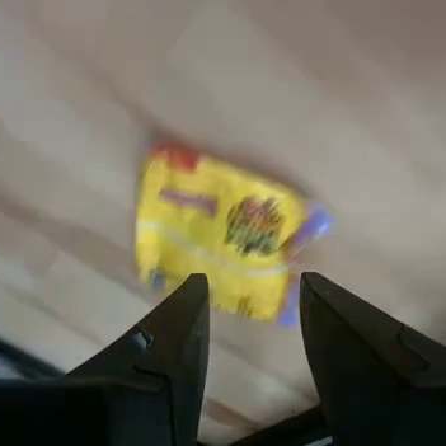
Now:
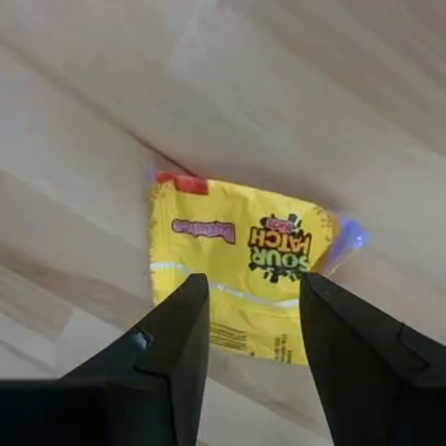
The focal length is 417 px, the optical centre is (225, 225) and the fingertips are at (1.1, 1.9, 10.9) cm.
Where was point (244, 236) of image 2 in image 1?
[224, 212]
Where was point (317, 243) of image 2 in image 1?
[288, 225]
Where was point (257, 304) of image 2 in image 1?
[228, 270]
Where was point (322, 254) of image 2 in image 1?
[290, 235]
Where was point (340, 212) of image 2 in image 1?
[311, 199]
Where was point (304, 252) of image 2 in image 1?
[275, 231]
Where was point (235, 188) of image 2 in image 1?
[222, 171]
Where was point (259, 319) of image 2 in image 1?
[229, 282]
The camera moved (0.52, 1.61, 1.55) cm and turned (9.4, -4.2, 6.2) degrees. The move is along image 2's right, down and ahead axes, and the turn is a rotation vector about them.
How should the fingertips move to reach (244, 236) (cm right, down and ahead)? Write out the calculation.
Same point in image 1: (224, 212)
Lens distortion: small
Corrected for the turn = (224, 212) rotated by (-9.4, 4.2, -6.2) degrees = (257, 279)
Parallax in y = 279 - 236 = 43 px
Pixels from centre = 279 - 225 = 54 px
Depth = (focal length * move down - pixels from centre * move ahead) / parallax = (417 * 1.61 - 54 * 1.55) / 43 = (671.37 - 83.7) / 43 = 587.67 / 43 = 13.7 cm
Right of the camera = (x - centre x) * depth / focal length = (244 - 225) * 13.7 / 417 = 0.6 cm
Down from the camera = (y - centre y) * depth / focal length = (236 - 225) * 13.7 / 417 = 0.4 cm
From the fingertips = (right, down, depth) - fingertips = (0.6, 0.4, 13.7) - (1.1, 1.9, 10.9) = (-0.5, -1.5, 2.8) cm
If I closed now, would that point be between the fingertips? no
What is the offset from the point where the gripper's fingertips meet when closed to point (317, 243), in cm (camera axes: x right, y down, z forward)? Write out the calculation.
Same point in image 1: (288, 225)
Lens distortion: small
Corrected for the turn = (288, 225) rotated by (-9.4, 4.2, -6.2) degrees = (324, 286)
Parallax in y = 286 - 243 = 43 px
Pixels from centre = 286 - 225 = 61 px
Depth = (focal length * move down - pixels from centre * move ahead) / parallax = (417 * 1.61 - 61 * 1.55) / 43 = (671.37 - 94.55) / 43 = 576.82 / 43 = 13.4 cm
Right of the camera = (x - centre x) * depth / focal length = (317 - 225) * 13.4 / 417 = 3.0 cm
Down from the camera = (y - centre y) * depth / focal length = (243 - 225) * 13.4 / 417 = 0.6 cm
From the fingertips = (right, down, depth) - fingertips = (3.0, 0.6, 13.4) - (1.1, 1.9, 10.9) = (1.9, -1.3, 2.5) cm
If I closed now, would that point be between the fingertips? no
